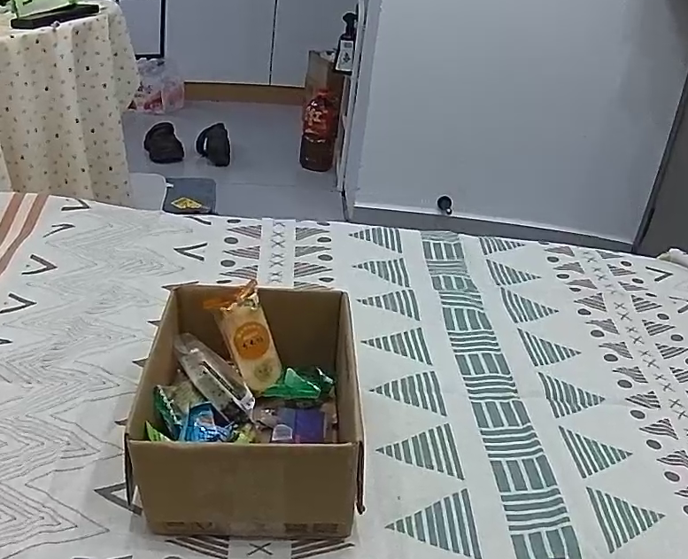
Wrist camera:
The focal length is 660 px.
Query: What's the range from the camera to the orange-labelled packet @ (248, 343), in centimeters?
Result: 54.6 centimeters
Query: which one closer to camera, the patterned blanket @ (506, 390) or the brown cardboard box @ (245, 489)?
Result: the brown cardboard box
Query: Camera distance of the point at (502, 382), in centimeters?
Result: 65.3 centimeters
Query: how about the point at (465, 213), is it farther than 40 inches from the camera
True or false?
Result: true
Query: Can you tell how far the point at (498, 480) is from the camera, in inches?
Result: 20.8 inches
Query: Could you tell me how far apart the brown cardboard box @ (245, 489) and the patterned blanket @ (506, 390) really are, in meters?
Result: 0.328 meters
